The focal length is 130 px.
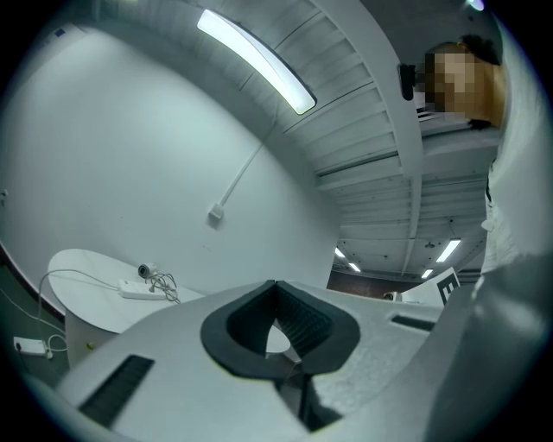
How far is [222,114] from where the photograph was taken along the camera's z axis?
923 mm

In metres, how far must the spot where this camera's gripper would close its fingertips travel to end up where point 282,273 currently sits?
1.283

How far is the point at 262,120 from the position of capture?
122.0 cm

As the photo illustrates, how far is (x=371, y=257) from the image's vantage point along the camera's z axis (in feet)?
12.682

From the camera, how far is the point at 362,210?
2176 millimetres

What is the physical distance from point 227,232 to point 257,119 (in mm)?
1194

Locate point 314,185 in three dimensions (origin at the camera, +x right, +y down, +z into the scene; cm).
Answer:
(54.3, -48.0, 179.1)

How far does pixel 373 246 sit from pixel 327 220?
94.51 inches

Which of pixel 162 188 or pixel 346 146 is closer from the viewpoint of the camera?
pixel 162 188

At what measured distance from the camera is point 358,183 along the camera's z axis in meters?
1.717

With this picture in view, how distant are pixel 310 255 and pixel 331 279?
15.071 ft

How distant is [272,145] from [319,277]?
183.5 cm

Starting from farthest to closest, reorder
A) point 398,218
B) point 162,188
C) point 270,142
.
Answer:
1. point 398,218
2. point 270,142
3. point 162,188

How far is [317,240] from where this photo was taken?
174.3cm

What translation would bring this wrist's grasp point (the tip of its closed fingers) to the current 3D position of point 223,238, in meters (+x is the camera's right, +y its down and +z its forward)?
(-0.401, 0.095, 0.802)

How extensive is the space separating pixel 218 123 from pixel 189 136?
0.291 meters

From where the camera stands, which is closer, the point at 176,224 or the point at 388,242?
the point at 176,224

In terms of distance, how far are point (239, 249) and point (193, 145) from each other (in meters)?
0.868

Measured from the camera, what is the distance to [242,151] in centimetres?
105.4

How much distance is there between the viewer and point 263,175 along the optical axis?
46.84 inches

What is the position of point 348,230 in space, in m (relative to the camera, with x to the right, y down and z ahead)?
(1.756, 0.281, 2.954)

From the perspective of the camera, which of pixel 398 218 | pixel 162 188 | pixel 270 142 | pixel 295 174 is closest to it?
pixel 162 188

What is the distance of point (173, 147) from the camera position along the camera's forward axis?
2.253 ft

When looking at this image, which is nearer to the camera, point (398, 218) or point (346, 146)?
point (346, 146)

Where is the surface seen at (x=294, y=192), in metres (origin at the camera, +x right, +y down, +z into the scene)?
(0.198, -0.306, 1.469)

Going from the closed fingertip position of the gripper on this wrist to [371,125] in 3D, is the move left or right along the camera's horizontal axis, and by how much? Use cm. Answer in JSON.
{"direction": "right", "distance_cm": 93.2}

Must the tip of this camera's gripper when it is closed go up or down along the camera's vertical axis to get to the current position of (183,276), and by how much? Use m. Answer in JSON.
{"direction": "down", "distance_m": 0.327}
